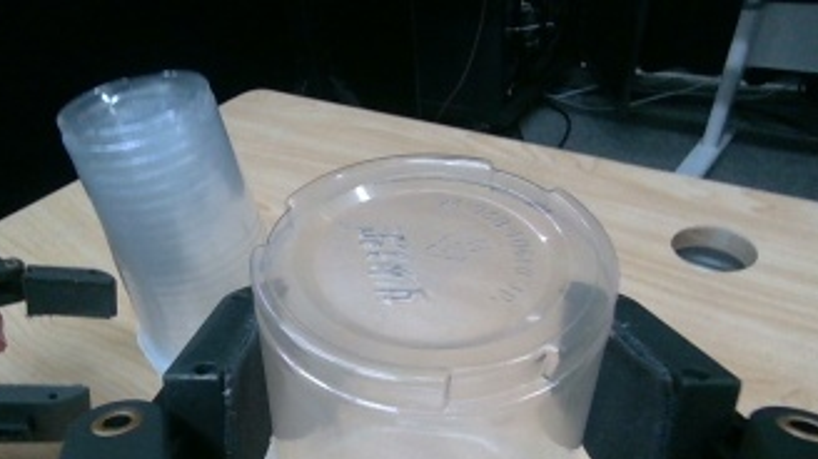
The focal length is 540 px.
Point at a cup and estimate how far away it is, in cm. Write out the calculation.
Position in the image: (143, 130)
Opposite edges: (107, 237), (242, 185)
Size in pixels = √((242 − 107)² + (237 − 185)²) = 145 px
Physical size ≈ 5.0 cm
Depth = focal length × physical size / size in pixels = 540 × 5.0 / 145 = 18.6 cm
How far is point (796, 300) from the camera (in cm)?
31.5
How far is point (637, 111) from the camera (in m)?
1.761
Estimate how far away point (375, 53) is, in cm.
159.5
